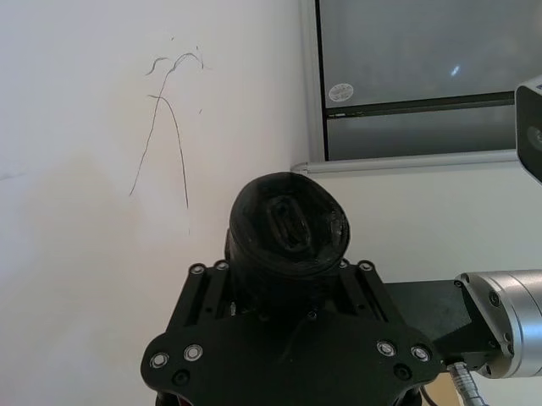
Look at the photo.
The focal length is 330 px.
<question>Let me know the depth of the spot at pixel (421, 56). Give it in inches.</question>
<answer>About 39.5 in.</answer>
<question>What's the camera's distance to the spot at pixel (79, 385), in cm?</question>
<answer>About 19.2 cm.</answer>
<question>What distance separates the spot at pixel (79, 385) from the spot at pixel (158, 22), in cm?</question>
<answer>About 24.4 cm.</answer>
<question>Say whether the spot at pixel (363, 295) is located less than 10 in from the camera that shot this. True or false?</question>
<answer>True.</answer>
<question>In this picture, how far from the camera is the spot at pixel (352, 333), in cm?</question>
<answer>About 11.8 cm.</answer>
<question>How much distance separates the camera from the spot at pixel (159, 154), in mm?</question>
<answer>About 253 mm.</answer>
